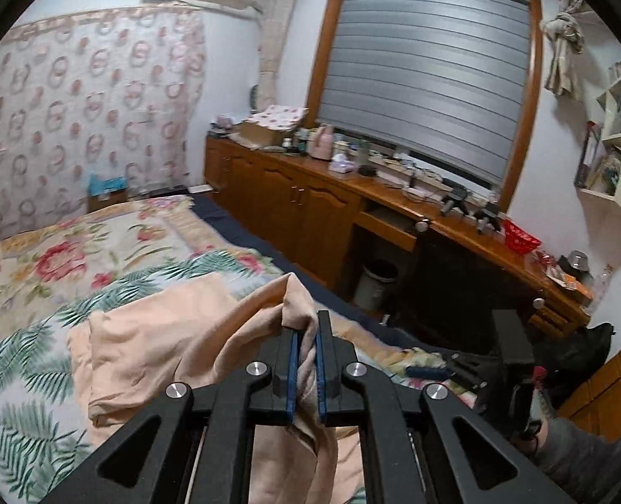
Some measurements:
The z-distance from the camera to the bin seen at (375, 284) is 134 centimetres.
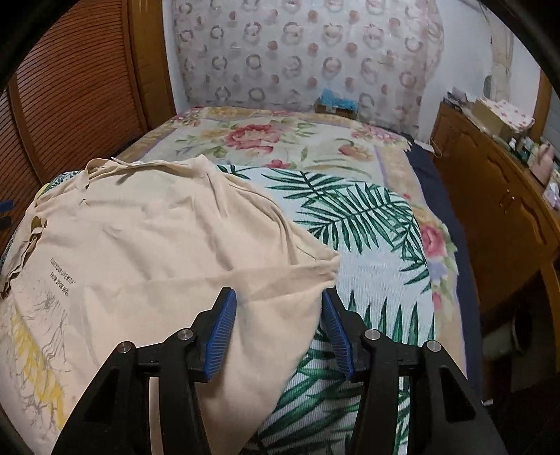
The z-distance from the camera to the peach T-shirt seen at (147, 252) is 14 centimetres.
